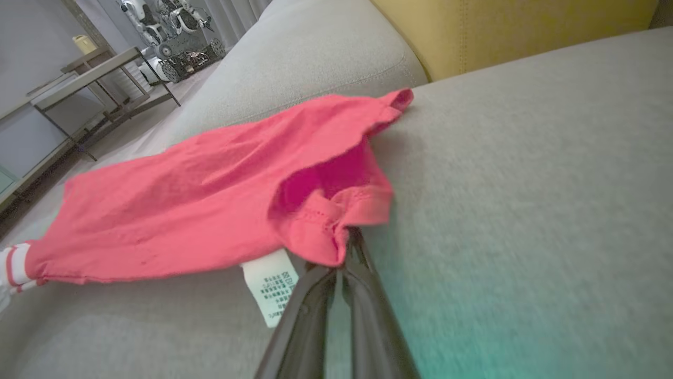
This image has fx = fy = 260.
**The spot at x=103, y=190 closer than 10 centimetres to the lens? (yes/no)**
no

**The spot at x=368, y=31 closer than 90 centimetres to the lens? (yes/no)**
yes

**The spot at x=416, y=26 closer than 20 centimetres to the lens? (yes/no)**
no

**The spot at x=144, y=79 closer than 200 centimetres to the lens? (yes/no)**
no

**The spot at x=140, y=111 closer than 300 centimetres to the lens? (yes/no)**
yes

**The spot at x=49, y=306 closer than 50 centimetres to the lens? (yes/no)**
yes

